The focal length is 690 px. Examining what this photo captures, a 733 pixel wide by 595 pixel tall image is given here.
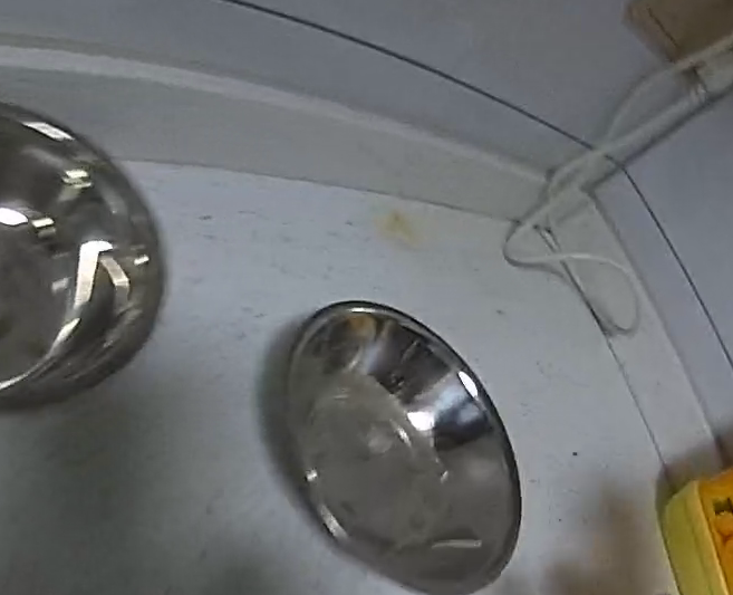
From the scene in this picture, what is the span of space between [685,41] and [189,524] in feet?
1.336

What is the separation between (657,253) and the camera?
54.4 cm

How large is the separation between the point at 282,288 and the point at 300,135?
0.268 ft

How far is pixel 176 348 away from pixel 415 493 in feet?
0.397

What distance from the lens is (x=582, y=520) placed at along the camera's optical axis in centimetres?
38.9

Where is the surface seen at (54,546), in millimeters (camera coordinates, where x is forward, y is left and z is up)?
(187, 98, -74)

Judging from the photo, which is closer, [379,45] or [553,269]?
[379,45]

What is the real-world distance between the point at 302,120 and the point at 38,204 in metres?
0.147

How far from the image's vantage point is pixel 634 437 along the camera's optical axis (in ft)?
1.639

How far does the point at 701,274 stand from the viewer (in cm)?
51.6

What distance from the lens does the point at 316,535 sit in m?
0.255

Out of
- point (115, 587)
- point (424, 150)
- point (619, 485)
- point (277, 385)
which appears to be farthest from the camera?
point (619, 485)

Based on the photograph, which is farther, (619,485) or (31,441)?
(619,485)

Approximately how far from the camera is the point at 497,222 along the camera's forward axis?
52.0 centimetres

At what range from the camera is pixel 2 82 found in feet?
0.750

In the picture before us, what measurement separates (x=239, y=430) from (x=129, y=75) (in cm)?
15.4

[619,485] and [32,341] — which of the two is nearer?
[32,341]

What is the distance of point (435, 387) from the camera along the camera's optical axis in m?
0.313

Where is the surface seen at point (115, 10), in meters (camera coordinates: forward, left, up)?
(0.241, 0.092, 0.118)

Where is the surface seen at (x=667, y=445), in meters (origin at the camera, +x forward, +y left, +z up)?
(0.510, -0.246, -0.106)

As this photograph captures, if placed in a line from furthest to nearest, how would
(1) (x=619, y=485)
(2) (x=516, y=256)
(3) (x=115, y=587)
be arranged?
(2) (x=516, y=256), (1) (x=619, y=485), (3) (x=115, y=587)

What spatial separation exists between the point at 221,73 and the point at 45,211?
0.111 metres

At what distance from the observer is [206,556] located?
0.220 metres
